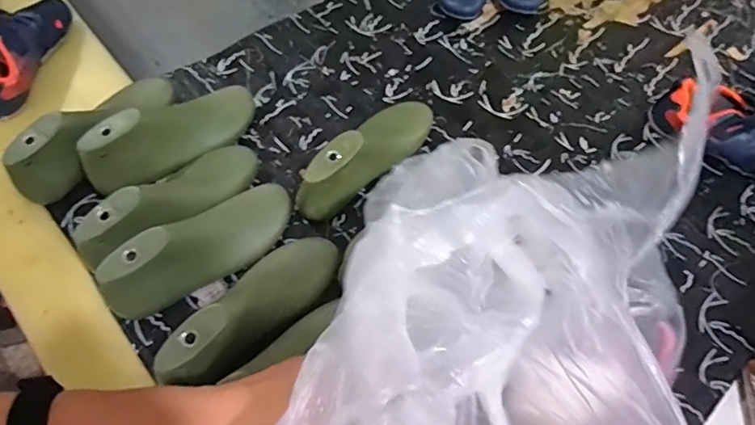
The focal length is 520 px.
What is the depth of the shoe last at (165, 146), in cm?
64.5
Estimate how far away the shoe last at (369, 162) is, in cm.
65.9
